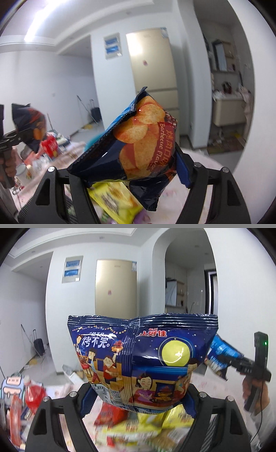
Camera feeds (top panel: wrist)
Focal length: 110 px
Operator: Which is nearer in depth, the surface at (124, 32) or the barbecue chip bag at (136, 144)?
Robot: Going with the barbecue chip bag at (136, 144).
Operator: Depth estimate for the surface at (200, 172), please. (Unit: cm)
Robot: 6.2 centimeters.
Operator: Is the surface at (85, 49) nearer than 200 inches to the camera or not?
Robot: Yes
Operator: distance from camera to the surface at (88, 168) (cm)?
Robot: Its depth is about 6.4 centimeters.
